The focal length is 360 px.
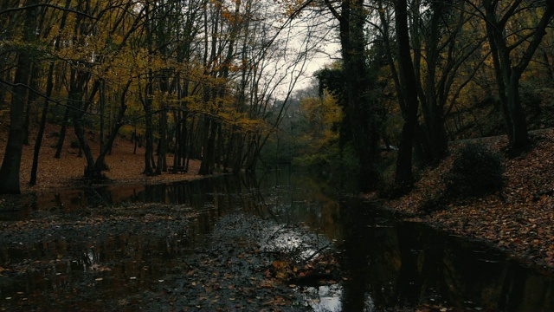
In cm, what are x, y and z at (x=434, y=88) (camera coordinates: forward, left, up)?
(1792, -778, 332)

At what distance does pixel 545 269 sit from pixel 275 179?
27914 millimetres

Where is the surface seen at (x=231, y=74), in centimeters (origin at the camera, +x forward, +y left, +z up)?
(2911, 365, 651)

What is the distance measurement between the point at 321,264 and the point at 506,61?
1108 cm

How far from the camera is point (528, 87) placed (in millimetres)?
20625

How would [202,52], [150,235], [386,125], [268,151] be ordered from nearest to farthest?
1. [150,235]
2. [386,125]
3. [202,52]
4. [268,151]

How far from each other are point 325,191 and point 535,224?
47.2 feet

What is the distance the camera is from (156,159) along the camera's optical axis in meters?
40.1

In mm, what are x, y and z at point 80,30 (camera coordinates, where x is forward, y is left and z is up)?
(20359, 11075, 7034)

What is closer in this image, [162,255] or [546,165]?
[162,255]

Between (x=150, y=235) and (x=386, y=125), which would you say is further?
(x=386, y=125)

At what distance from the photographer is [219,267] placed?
6531 millimetres

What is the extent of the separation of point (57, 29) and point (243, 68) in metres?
13.6

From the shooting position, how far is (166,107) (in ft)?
84.4

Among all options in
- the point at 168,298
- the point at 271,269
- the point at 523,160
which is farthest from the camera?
the point at 523,160

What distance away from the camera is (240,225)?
10688 millimetres

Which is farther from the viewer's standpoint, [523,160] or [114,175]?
[114,175]

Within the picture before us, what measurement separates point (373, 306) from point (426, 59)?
15.7 meters

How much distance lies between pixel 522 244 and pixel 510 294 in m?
2.54

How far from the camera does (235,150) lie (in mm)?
46094

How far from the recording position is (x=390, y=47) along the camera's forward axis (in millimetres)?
17594

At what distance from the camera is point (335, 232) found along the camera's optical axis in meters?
9.68

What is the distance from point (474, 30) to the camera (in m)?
18.4
